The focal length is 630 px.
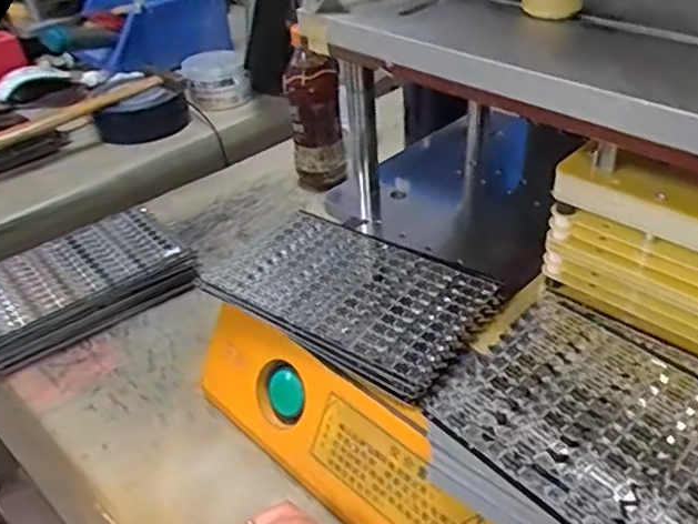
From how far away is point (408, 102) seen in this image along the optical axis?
2.765ft

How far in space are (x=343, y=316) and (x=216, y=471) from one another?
148 millimetres

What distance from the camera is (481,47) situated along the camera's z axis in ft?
1.21

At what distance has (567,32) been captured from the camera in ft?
1.18

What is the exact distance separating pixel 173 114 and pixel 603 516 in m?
0.84

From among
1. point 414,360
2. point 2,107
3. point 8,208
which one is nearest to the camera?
point 414,360

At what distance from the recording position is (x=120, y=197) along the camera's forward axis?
81.9 centimetres

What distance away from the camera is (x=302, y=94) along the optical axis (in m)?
0.72

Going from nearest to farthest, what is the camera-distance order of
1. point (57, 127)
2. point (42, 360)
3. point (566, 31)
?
point (566, 31), point (42, 360), point (57, 127)

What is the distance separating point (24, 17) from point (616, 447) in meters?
1.06

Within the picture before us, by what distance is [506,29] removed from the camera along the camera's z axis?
1.248 ft

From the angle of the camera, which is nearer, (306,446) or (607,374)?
(607,374)

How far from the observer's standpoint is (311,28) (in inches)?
16.12

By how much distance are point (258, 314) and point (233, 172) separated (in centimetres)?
42.0

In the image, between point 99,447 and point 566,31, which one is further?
point 99,447

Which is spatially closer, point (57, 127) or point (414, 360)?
point (414, 360)

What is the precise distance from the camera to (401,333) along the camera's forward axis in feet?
1.40

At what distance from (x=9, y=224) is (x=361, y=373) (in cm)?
54.6

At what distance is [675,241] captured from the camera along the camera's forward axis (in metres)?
0.32

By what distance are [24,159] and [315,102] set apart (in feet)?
1.30

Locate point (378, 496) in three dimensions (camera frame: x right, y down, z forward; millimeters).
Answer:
(19, 149, 400)

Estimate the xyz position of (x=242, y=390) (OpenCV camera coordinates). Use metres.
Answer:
(-0.081, 0.097, 0.484)

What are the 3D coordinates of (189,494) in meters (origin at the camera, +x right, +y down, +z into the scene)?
(-0.113, 0.165, 0.454)
